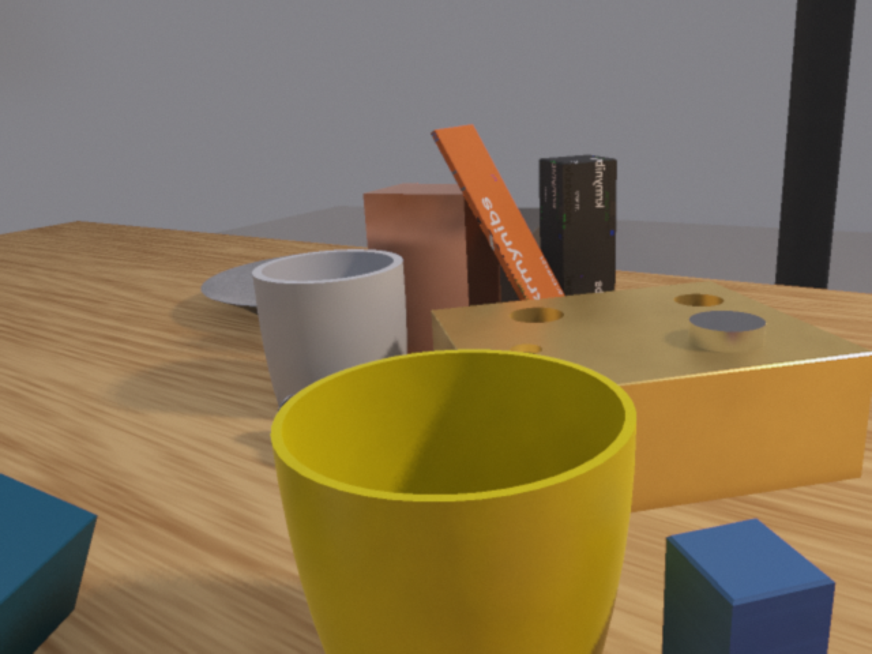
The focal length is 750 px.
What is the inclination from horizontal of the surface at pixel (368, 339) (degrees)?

88

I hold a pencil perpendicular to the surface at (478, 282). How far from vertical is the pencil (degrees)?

90

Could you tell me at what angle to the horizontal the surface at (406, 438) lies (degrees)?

85

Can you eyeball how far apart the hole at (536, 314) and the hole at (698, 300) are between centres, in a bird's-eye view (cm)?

8.0

